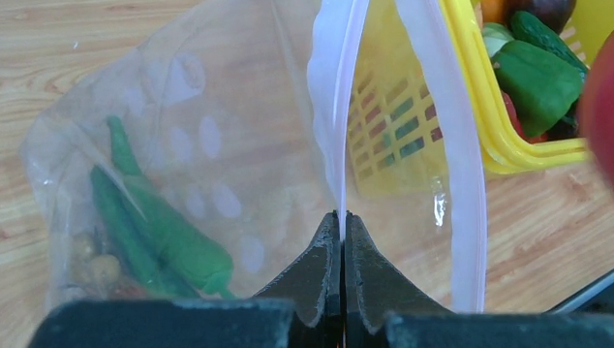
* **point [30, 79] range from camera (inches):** 14.8
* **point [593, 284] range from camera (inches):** 19.3
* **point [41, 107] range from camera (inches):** 14.7
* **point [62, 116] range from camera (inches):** 14.6
